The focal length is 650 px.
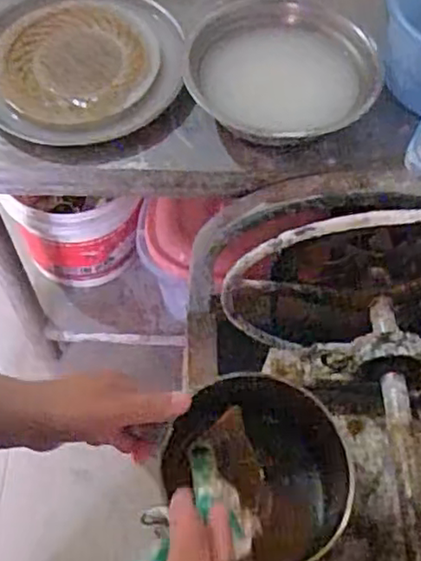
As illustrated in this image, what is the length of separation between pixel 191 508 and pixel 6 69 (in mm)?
528

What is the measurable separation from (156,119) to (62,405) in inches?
13.17

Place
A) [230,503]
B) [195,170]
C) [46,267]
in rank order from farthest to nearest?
[46,267] > [195,170] > [230,503]

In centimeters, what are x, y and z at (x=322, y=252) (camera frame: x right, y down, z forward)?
(10.6, -2.9, 64.6)

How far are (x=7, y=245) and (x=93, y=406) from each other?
59.4 cm

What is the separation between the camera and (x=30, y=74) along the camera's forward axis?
0.689 meters

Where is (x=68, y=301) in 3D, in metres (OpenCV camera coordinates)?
(-0.278, 0.040, 1.243)

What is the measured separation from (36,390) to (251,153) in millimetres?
346

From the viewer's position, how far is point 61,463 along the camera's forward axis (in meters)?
1.330

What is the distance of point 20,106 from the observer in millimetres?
667

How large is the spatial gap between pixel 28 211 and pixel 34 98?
1.259 feet

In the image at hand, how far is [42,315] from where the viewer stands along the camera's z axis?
4.011ft

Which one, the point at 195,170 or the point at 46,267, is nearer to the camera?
the point at 195,170

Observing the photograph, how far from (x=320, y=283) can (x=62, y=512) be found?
0.902 metres

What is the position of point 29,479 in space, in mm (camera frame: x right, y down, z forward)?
(-373, 403, 1327)

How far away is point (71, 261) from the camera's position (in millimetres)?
1166

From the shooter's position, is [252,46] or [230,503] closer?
[230,503]

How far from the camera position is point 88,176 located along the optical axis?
2.147 ft

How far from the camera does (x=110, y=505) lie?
1.325 metres

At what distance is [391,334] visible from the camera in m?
0.607

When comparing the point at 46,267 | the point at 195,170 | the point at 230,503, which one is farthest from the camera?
the point at 46,267

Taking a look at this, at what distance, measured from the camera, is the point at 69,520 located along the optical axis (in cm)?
132.3
